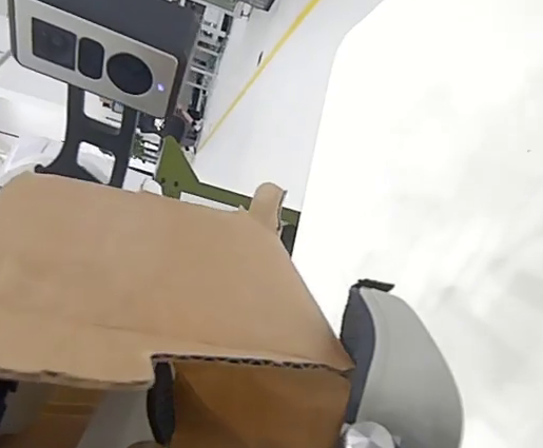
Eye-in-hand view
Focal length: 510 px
Q: So how much further back is the spot at pixel (403, 277) than the spot at pixel (204, 333), then in metres?
A: Depth difference is 0.305 m.
Q: Roughly how far is the spot at pixel (95, 1) from the spot at pixel (403, 277) in the actual scene in metres?
A: Close to 0.282 m.
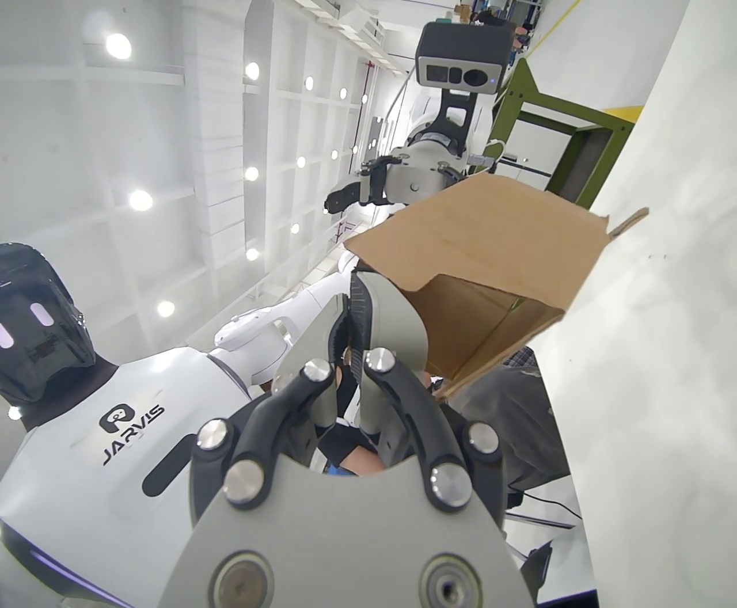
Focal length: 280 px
Q: So how much further back is the spot at pixel (384, 130) than the spot at pixel (501, 372), then in metres?
A: Depth difference is 5.724 m.
Q: Roughly how far is the spot at pixel (501, 372) from the spot at pixel (208, 72) in the actual scene in metres?
A: Close to 4.468 m.
